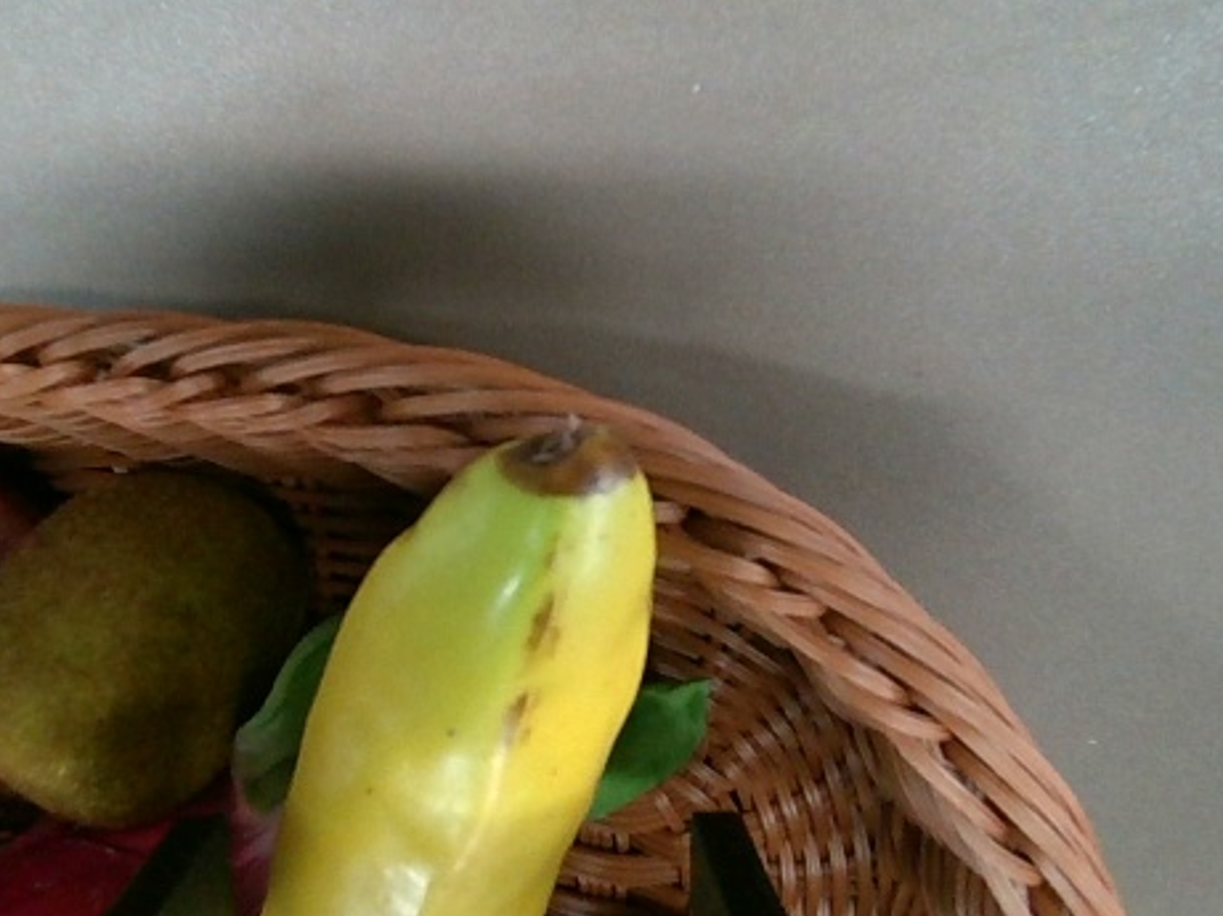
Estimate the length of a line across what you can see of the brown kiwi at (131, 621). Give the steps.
True span ≈ 6.8 cm
Opposite edges: (27, 800), (217, 475)
Span in pixels = sqrt((217 - 27)^2 + (800 - 475)^2) = 376 px
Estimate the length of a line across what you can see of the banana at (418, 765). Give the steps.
True span ≈ 3.8 cm
Opposite edges: (307, 728), (581, 819)
Span in pixels = sqrt((581 - 307)^2 + (819 - 728)^2) = 289 px
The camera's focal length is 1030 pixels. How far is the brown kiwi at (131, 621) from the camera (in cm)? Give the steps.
Distance from the camera = focal length * true span / span in pixels = 1030 * 6.8 / 376 = 18.6 cm
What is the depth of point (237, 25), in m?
0.204
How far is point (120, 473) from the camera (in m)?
0.206
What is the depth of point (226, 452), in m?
0.202
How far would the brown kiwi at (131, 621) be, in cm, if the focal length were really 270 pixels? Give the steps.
Distance from the camera = focal length * true span / span in pixels = 270 * 6.8 / 376 = 4.9 cm
